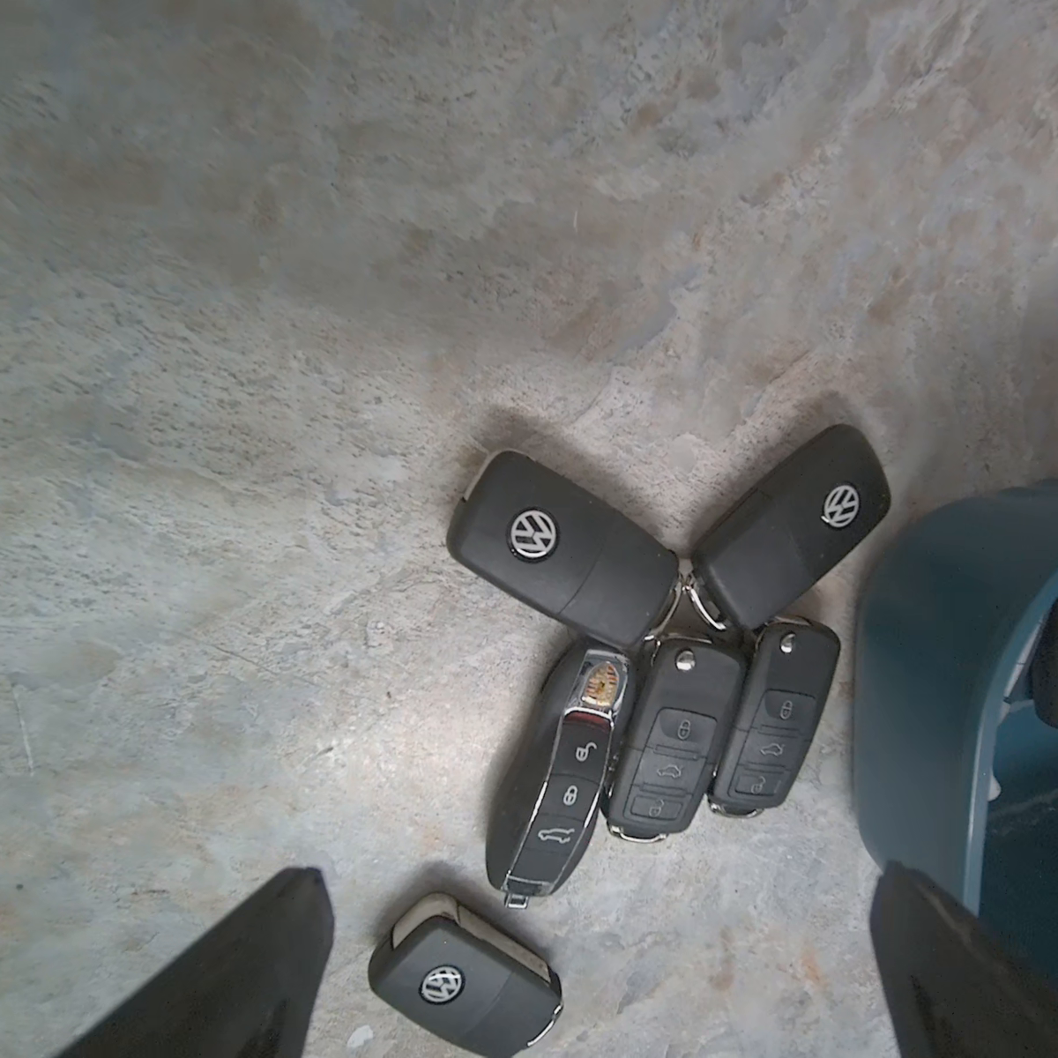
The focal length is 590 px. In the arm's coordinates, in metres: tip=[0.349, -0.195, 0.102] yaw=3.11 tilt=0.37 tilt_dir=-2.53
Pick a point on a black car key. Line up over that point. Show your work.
Black car key: pixel (540, 538)
Going straight down, the gripper lands at: (515, 658)
Gap right in the picture ~ 0.005 m
Gap up in the picture ~ 0.038 m
Picture right, in the arm's axes = (cos(yaw), sin(yaw)) = (cos(3.11), sin(3.11)) = (-1.000, 0.032)
Picture up, in the arm's axes = (-sin(yaw), cos(yaw)) = (-0.032, -1.000)
Move = gap right * picture right + gap up * picture up = 0.005 * (-1.000, 0.032) + 0.038 * (-0.032, -1.000) = (-0.006, -0.038) m
New position = tip + move = (0.349, -0.195) + (-0.006, -0.038) = (0.343, -0.233) m
Length of the move = sqrt((-0.006)**2 + (-0.038)**2) = 0.038 m
Lined up already (within 0.02 m)? 0.038 >= 0.02, so no
